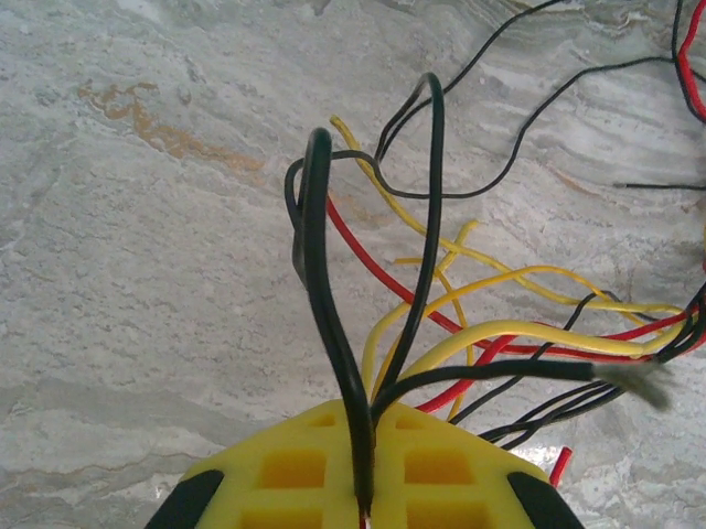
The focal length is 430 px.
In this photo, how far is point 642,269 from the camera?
0.189 metres

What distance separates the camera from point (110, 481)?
5.94 inches

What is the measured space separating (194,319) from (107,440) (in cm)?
5.2

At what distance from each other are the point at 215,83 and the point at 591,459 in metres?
0.215

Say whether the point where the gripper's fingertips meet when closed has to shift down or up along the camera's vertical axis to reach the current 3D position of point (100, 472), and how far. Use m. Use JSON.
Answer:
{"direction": "down", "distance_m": 0.038}

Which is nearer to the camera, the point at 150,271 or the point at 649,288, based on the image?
the point at 150,271

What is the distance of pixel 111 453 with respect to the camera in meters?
0.152

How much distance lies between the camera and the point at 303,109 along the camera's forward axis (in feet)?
0.555

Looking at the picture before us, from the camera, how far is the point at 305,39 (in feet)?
0.561

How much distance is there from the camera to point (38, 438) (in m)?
0.148

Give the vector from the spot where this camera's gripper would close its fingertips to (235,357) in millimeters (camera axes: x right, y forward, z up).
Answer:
(-47, 67, 1)

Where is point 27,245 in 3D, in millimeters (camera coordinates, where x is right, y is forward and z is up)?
(-117, 151, 7)

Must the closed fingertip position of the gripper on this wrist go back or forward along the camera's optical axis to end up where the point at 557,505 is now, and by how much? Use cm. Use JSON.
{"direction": "back", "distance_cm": 3.7}

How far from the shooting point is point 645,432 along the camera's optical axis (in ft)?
0.605

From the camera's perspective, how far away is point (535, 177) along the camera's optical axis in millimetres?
183

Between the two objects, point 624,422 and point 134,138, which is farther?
point 624,422

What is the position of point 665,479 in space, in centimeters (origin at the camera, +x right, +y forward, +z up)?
(13.3, 18.5, -9.3)

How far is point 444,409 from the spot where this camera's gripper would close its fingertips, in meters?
0.089

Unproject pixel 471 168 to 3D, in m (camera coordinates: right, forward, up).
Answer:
(0.047, 0.179, 0.040)

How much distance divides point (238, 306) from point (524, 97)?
147 mm

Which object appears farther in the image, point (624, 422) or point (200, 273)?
point (624, 422)

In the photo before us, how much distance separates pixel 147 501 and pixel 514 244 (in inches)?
6.71

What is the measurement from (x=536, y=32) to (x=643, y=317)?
0.133 metres

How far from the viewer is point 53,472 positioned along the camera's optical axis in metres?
0.148

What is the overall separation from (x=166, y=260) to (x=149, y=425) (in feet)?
0.196
